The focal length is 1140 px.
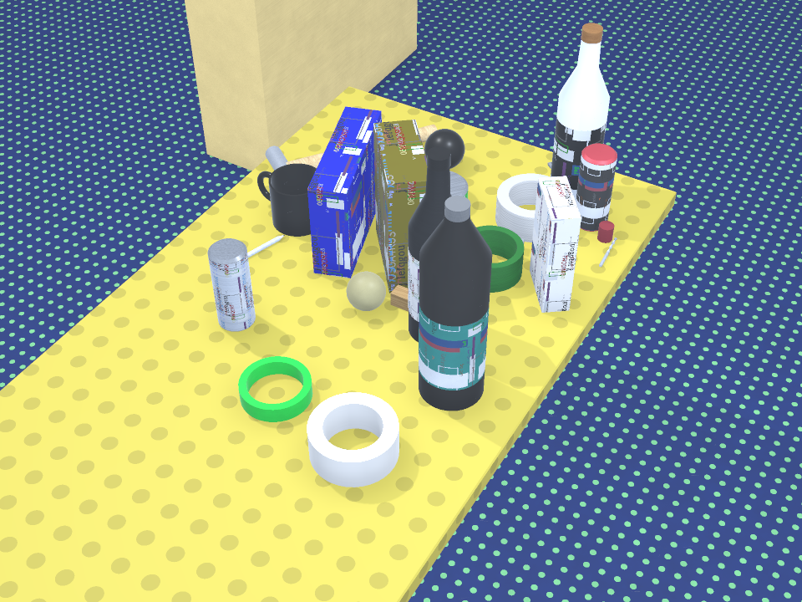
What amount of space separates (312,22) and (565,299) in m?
1.45

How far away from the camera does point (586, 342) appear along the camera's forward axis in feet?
8.14

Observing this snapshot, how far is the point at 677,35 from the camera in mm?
3437

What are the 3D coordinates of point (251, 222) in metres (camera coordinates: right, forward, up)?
(-0.236, 1.796, 0.123)

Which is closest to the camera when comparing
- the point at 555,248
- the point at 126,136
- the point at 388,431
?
the point at 388,431

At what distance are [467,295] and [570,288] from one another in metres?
0.29

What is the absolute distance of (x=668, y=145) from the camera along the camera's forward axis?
3019mm

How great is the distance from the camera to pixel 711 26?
3.48 metres

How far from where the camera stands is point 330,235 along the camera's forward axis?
64.91 inches

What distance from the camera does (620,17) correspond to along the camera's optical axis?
351.7 cm

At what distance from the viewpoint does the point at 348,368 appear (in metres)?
1.56

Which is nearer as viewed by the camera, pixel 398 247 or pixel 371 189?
pixel 398 247

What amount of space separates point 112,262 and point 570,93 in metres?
1.38

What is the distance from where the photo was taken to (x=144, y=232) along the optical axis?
2.77m

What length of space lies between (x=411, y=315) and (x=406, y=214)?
0.459 feet

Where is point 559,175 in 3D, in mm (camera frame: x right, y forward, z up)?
(247, 1785, 197)

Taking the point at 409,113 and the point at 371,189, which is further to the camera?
the point at 409,113
